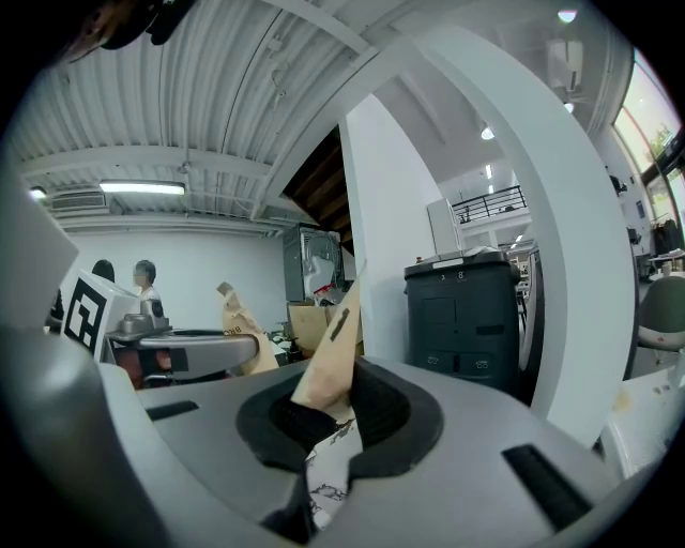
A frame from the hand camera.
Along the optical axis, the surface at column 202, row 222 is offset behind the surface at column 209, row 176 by 59 cm.
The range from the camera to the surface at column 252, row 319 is 14 cm.
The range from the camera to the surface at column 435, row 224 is 179 cm.
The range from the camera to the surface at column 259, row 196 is 200 cm.
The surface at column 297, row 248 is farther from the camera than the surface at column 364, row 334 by 74 cm.
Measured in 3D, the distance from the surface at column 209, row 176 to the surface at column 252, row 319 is 264 cm.
